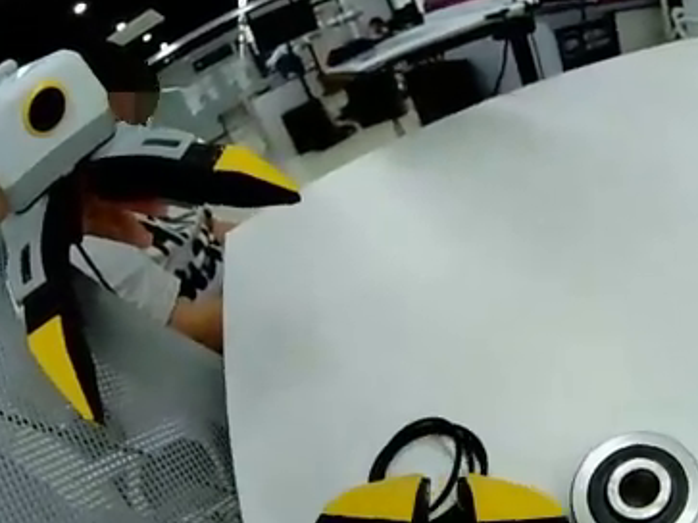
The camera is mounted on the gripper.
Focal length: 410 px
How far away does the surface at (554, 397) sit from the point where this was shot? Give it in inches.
I'd say 5.4 inches.

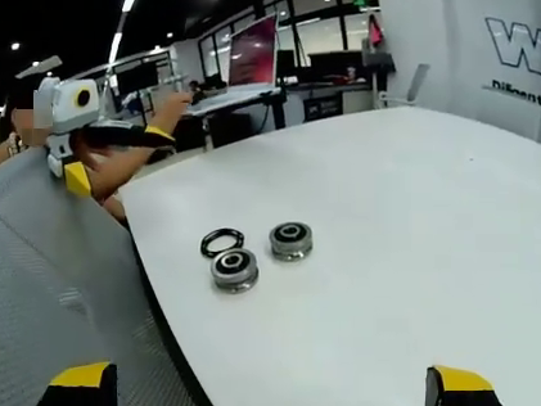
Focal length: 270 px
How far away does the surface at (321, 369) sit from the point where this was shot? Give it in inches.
I'd say 5.9 inches.

